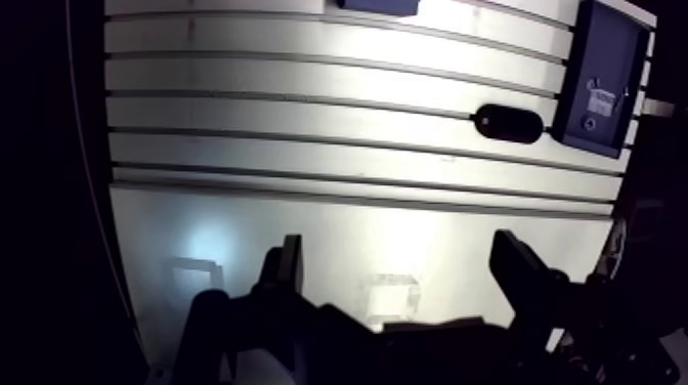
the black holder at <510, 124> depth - 462 millimeters.
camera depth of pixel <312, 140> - 492 millimeters.
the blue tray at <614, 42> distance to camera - 426 millimeters.
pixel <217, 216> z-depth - 513 millimeters.
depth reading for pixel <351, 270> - 558 millimeters.
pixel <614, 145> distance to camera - 482 millimeters.
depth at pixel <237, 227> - 521 millimeters.
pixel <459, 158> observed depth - 504 millimeters.
